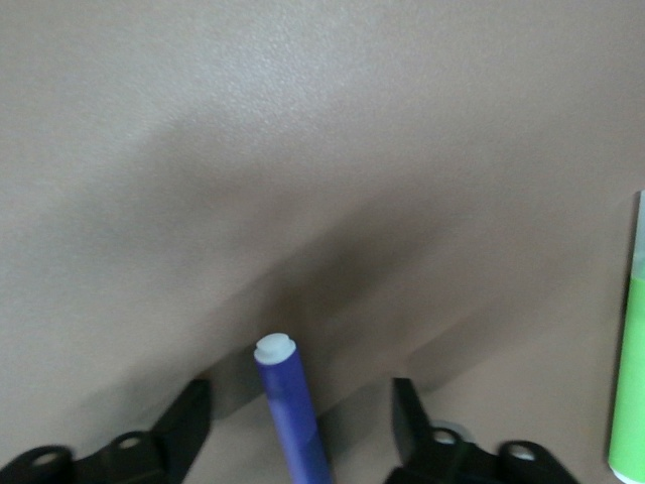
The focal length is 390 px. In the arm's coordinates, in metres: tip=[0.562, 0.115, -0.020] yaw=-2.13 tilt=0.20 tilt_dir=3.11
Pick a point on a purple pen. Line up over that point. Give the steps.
Purple pen: at (293, 413)
Spot straight below the gripper: (301, 394)
Offset right in the image ≈ -0.003 m
Offset up in the image ≈ 0.009 m, ignoring height (the point only appears below the landing spot because of the viewpoint)
Image right, in the arm's axes = (cos(yaw), sin(yaw)) = (cos(-2.13), sin(-2.13)) = (-0.531, -0.848)
Image up, in the arm's axes = (-sin(yaw), cos(yaw)) = (0.848, -0.531)
Move = offset right * image right + offset up * image up = -0.003 * (-0.531, -0.848) + 0.009 * (0.848, -0.531) = (0.009, -0.002) m
Target = tip + move = (0.562, 0.115) + (0.009, -0.002) = (0.571, 0.113) m
Length of the move = sqrt(0.009^2 + (-0.002)^2) = 0.009 m
Lined up before moving (within 0.02 m)? 0.009 < 0.02, so yes
